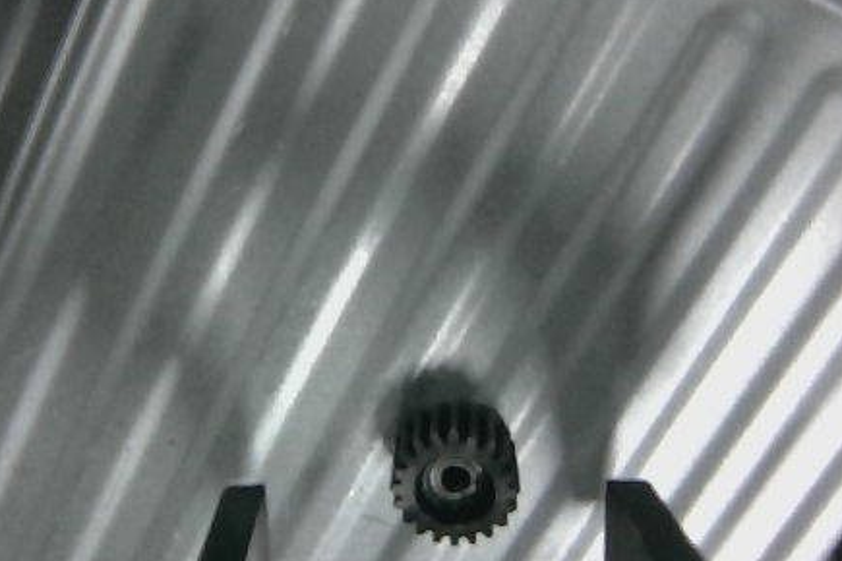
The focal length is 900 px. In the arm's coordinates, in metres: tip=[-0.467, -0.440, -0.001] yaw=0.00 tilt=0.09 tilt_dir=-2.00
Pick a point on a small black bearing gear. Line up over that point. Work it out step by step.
Small black bearing gear: pixel (455, 476)
Where the gripper would land: (434, 528)
Offset right in the picture ≈ 0.004 m
Offset up in the picture ≈ 0.012 m
Picture right, in the arm's axes = (cos(yaw), sin(yaw)) = (cos(0.00), sin(0.00)) = (1.000, 0.000)
Picture up, in the arm's axes = (-sin(yaw), cos(yaw)) = (0.000, 1.000)
Move = offset right * picture right + offset up * picture up = 0.004 * (1.000, 0.000) + 0.012 * (0.000, 1.000) = (0.004, 0.012) m
New position = tip + move = (-0.467, -0.440) + (0.004, 0.012) = (-0.463, -0.428) m
Distance to move = sqrt(0.004^2 + 0.012^2) = 0.013 m
Lined up before moving (within 0.02 m)? 0.013 < 0.02, so yes
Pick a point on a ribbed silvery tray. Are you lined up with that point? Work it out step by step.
Ribbed silvery tray: pixel (326, 89)
Where the gripper would land: (434, 528)
Offset right in the picture ≈ -0.017 m
Offset up in the picture ≈ 0.078 m
Picture right, in the arm's axes = (cos(yaw), sin(yaw)) = (cos(0.00), sin(0.00)) = (1.000, 0.000)
Picture up, in the arm's axes = (-sin(yaw), cos(yaw)) = (0.000, 1.000)
Move = offset right * picture right + offset up * picture up = -0.017 * (1.000, 0.000) + 0.078 * (0.000, 1.000) = (-0.017, 0.078) m
New position = tip + move = (-0.467, -0.440) + (-0.017, 0.078) = (-0.484, -0.362) m
Distance to move = sqrt((-0.017)^2 + 0.078^2) = 0.080 m
Lined up (within 0.02 m)? 0.080 >= 0.02, so no
